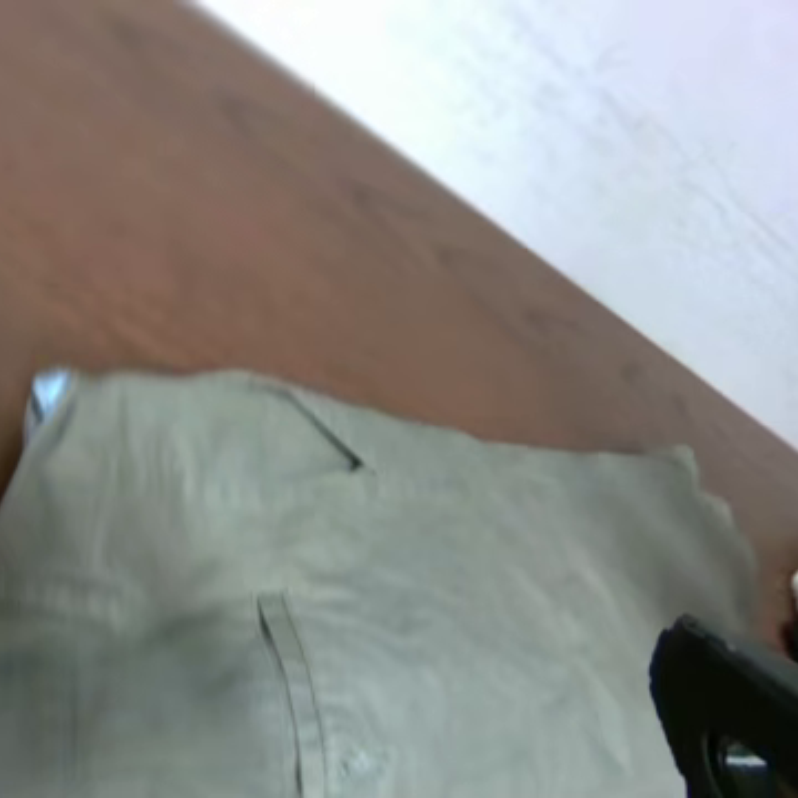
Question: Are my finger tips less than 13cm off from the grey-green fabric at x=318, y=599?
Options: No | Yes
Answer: No

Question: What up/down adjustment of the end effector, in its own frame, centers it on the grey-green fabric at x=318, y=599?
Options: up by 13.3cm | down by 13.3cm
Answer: down by 13.3cm

